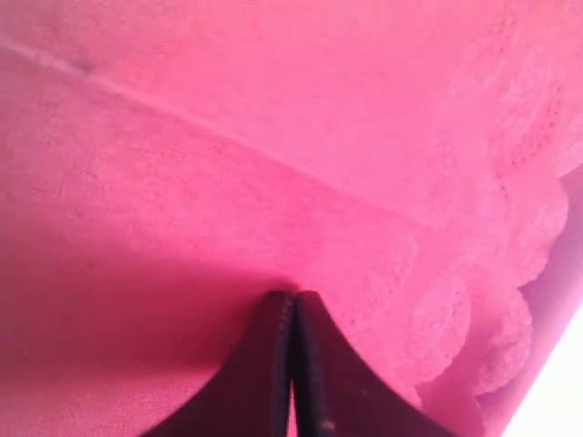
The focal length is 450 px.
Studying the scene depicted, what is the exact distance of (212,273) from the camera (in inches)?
4.03

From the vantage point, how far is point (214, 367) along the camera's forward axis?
0.364 ft

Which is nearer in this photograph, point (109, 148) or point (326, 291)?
point (109, 148)

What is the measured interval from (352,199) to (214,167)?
0.037 metres

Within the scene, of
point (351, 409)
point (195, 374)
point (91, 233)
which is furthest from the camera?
point (195, 374)

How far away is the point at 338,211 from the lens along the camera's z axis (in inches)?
4.41

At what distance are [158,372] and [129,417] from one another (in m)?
0.012

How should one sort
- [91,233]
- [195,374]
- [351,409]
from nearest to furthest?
1. [351,409]
2. [91,233]
3. [195,374]

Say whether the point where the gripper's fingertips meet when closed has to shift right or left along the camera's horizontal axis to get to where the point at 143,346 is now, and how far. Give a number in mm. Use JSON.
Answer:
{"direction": "left", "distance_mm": 34}

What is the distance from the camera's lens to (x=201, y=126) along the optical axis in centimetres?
9.0

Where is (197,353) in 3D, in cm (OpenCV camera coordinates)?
(-2.2, 3.6, 10.7)

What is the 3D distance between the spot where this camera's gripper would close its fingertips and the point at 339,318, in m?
0.012

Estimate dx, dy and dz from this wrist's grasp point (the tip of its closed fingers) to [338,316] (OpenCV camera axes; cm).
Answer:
(1.2, -0.3, 0.1)

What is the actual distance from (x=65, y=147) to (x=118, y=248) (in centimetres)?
2.2

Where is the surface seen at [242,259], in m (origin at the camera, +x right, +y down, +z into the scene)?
(-0.011, 0.014, 0.105)

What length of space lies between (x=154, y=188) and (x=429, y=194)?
0.072 m

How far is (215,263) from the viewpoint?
0.334 ft

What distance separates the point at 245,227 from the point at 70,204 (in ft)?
0.118

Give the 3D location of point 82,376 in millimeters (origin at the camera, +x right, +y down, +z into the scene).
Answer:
(-44, 37, 96)

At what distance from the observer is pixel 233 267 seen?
10.4 cm

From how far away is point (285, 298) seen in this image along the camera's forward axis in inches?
4.35

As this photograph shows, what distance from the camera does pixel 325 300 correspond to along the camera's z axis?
119mm

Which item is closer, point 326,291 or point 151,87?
point 151,87

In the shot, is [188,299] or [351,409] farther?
[188,299]

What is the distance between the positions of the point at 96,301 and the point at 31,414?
0.027 m

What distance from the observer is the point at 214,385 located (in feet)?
0.244
